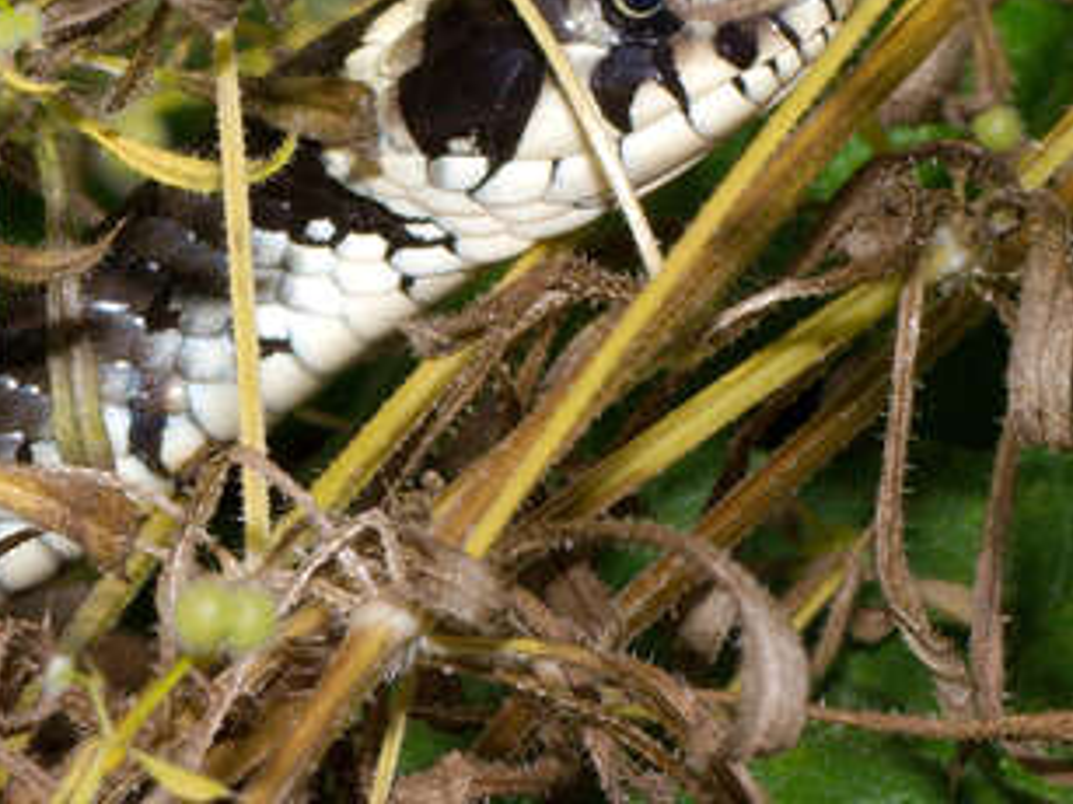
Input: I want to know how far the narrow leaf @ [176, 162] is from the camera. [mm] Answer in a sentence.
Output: The camera sees the narrow leaf @ [176, 162] at a depth of 169 mm.
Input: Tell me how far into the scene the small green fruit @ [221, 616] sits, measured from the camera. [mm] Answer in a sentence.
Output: The small green fruit @ [221, 616] appears at a camera distance of 148 mm.
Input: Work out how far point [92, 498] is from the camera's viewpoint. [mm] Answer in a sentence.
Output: Point [92, 498] is at a depth of 160 mm.
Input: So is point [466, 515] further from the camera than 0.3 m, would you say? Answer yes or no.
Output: No.
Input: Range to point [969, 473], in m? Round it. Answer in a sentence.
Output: The camera is separated from point [969, 473] by 0.21 m.
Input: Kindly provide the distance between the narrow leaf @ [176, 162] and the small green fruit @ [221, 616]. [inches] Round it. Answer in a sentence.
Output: The real-world distance between the narrow leaf @ [176, 162] and the small green fruit @ [221, 616] is approximately 1 in.
